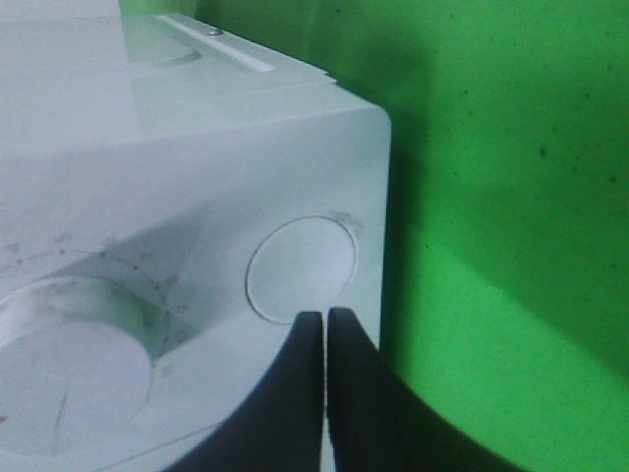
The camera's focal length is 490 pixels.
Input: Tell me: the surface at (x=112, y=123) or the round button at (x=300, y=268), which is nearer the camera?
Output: The surface at (x=112, y=123).
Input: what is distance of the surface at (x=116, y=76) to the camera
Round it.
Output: 6 inches.
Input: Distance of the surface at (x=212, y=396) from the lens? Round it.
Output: 6 inches.
